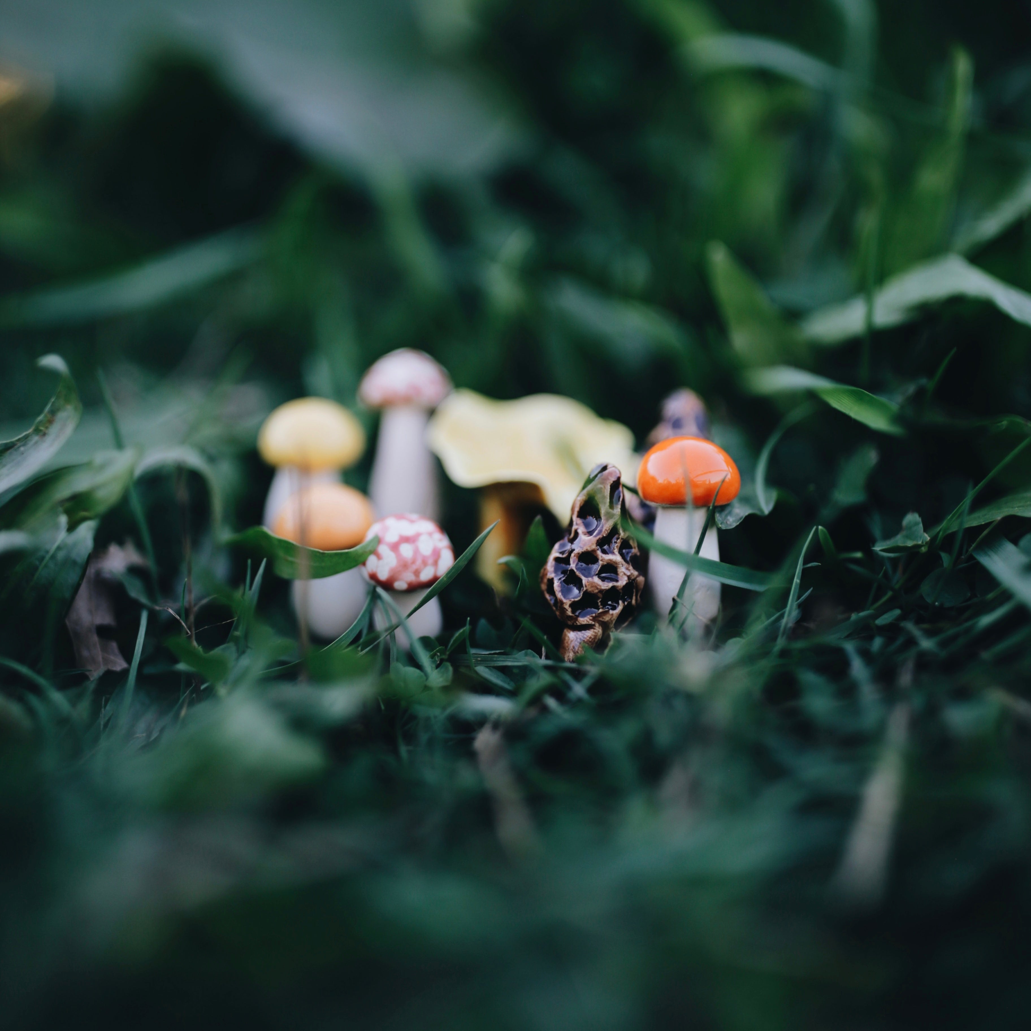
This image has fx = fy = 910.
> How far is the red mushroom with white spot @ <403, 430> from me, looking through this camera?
about 12.5 cm
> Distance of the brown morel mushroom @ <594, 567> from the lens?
about 9.9 cm
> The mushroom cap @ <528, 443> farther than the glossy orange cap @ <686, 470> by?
about 2.3 cm
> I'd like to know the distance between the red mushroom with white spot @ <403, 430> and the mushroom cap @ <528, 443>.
about 1.8 cm
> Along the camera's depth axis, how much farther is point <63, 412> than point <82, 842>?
about 3.4 cm
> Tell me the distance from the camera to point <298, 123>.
about 16.9 cm
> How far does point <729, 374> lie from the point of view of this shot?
about 12.7 cm
